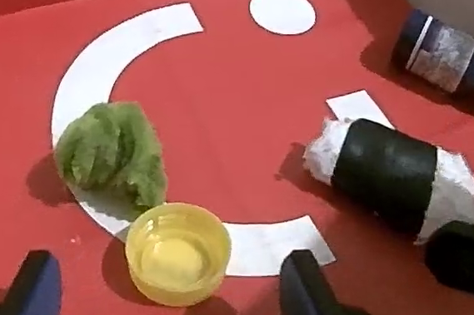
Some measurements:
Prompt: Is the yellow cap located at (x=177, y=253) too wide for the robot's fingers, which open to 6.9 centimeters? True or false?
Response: False.

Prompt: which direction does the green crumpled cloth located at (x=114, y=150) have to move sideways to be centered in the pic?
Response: Right.

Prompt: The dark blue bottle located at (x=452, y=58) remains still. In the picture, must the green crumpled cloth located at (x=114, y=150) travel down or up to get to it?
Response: Up.

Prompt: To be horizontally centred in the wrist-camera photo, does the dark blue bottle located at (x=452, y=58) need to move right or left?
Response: Left.

